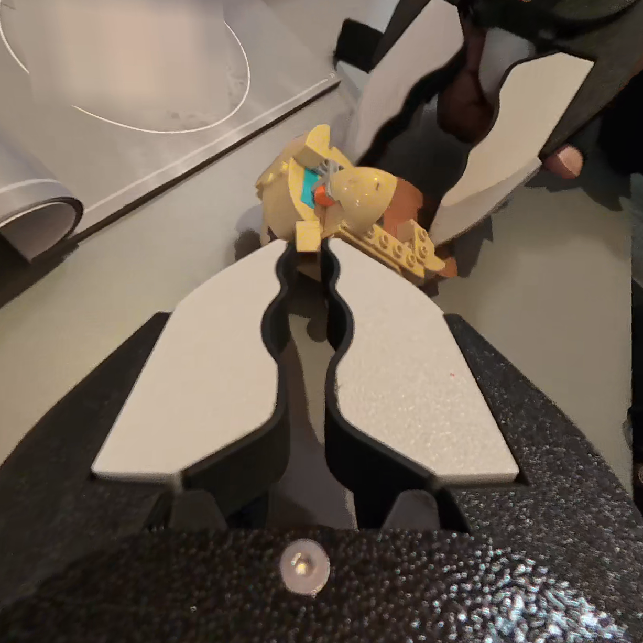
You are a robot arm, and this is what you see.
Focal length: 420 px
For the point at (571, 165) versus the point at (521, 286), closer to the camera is the point at (571, 165).
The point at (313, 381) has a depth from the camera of 0.172 m.
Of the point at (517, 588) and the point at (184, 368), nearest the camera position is the point at (517, 588).
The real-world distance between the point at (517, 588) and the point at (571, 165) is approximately 0.208 m.
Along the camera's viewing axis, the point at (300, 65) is 0.228 m out.
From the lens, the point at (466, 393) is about 0.078 m away.
